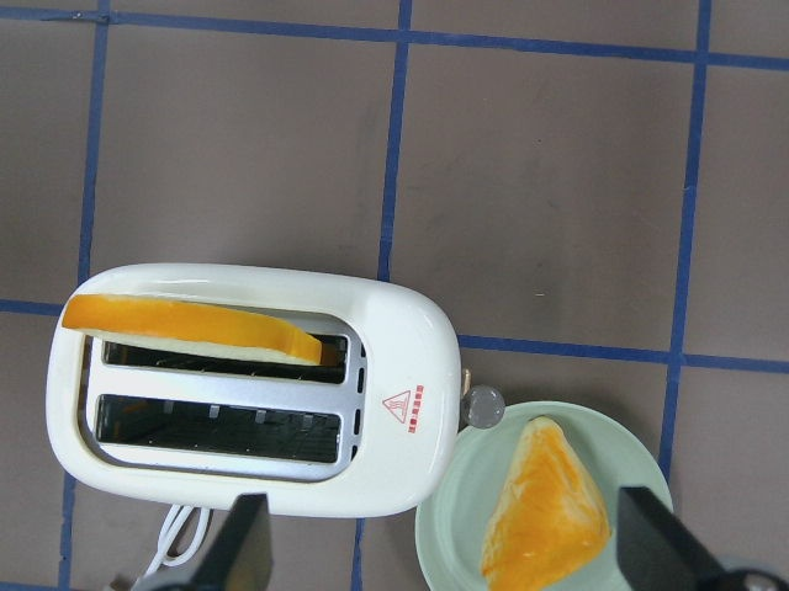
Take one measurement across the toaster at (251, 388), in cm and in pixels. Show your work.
True size: about 21.8 cm
Endpoints: (49, 370), (458, 407)
Size in pixels = sqrt((458 - 49)^2 + (407 - 370)^2) = 411 px
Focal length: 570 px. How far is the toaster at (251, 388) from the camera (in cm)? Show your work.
Distance from the camera = focal length * true size / size in pixels = 570 * 21.8 / 411 = 30.2 cm
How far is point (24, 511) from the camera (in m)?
0.479
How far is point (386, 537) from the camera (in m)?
0.470
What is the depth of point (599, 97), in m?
0.456
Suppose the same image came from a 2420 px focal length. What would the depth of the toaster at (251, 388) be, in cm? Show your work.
Distance from the camera = focal length * true size / size in pixels = 2420 * 21.8 / 411 = 128.4 cm
